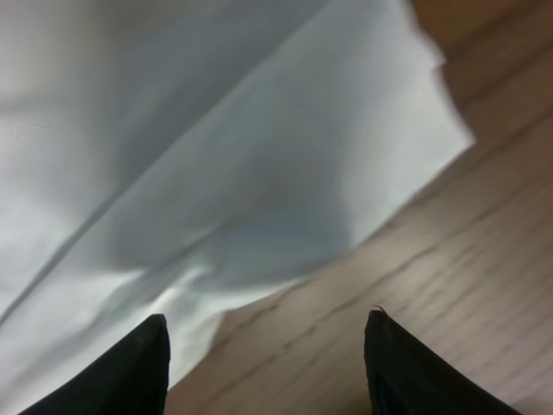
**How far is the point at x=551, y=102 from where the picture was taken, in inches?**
4

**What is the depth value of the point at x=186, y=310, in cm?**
13

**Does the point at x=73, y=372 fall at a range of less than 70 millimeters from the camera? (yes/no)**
no

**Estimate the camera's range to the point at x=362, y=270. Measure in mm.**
123

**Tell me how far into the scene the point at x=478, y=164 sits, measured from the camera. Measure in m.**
0.11

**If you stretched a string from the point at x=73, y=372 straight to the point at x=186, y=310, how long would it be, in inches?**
2

